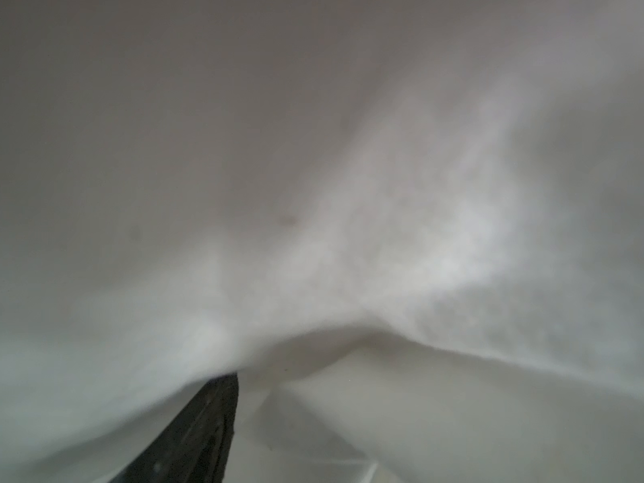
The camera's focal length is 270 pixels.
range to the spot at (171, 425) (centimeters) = 7
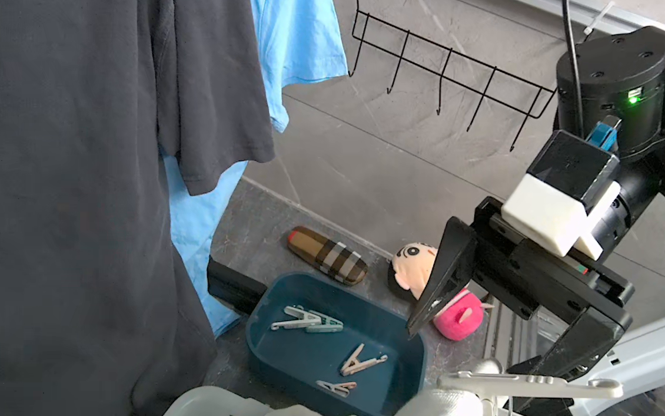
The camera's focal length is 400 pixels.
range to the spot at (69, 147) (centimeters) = 33
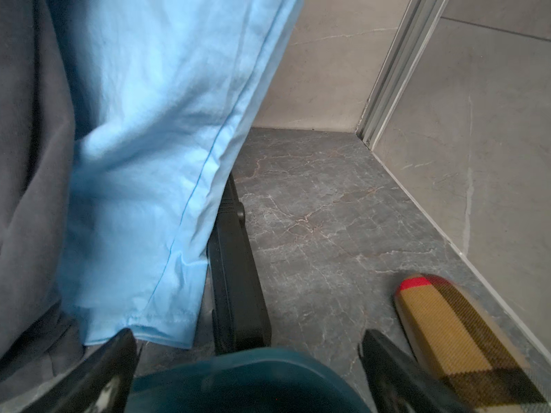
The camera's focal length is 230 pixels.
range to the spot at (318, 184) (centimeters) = 34
